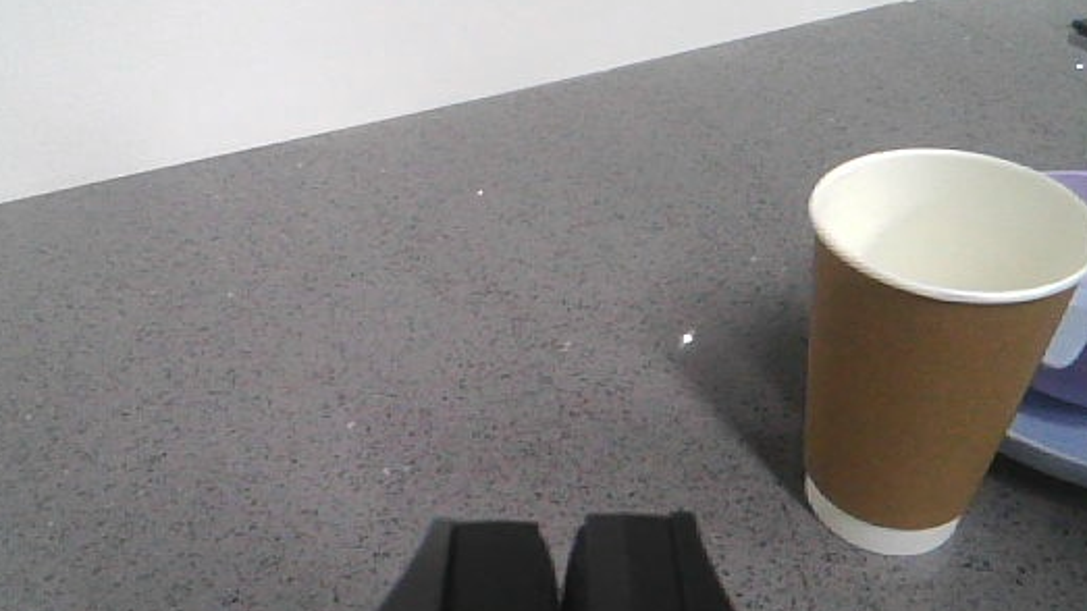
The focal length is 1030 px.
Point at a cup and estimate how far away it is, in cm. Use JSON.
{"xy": [950, 252], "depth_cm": 36.5}
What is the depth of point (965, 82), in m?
0.701
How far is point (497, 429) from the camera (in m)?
0.442
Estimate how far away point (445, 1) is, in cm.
65.8
